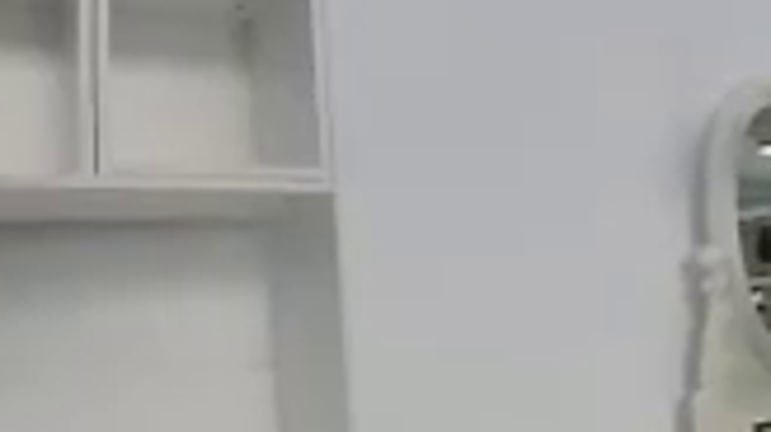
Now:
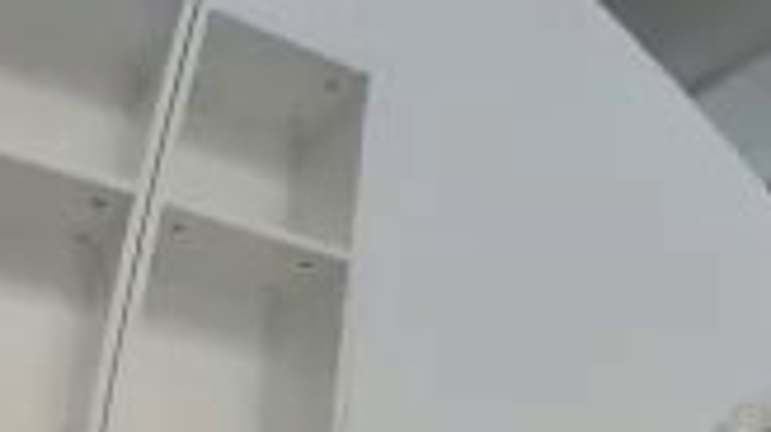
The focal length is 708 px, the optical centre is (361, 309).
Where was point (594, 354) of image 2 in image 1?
[577, 40]
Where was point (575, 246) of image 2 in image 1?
out of view
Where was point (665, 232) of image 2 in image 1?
out of view
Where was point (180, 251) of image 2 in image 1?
out of view
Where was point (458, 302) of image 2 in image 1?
out of view
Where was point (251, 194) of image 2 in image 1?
out of view
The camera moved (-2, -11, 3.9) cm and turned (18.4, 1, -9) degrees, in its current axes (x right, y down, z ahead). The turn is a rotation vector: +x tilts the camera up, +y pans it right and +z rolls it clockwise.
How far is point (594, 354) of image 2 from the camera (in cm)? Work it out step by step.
Same point in image 1: (577, 40)
Lens distortion: too large to triangulate
Estimated depth ≈ 139.4 cm
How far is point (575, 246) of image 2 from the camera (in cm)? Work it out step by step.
Same point in image 1: out of view, so can't triangulate
Estimated depth ≈ 144.6 cm
